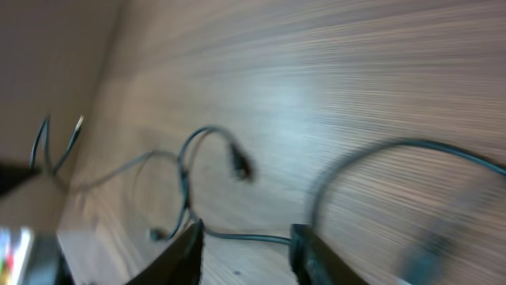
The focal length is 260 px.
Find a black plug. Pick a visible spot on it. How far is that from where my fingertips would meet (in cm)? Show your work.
Where the fingertips would meet: at (249, 235), depth ~ 9.5 cm
Black plug: at (241, 165), depth ~ 30.7 cm
Ahead = object depth - fingertip depth = 30.7 - 9.5 = 21.2 cm
Right of the fingertips ~ -1.0 cm
Down from the fingertips ~ -0.7 cm
Total distance = sqrt(ahead**2 + right**2 + down**2) = sqrt(21.2**2 + (-1.0)**2 + (-0.7)**2) = 21.2 cm
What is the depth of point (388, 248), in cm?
18.8
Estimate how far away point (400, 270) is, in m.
0.181
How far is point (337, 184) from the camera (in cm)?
22.5
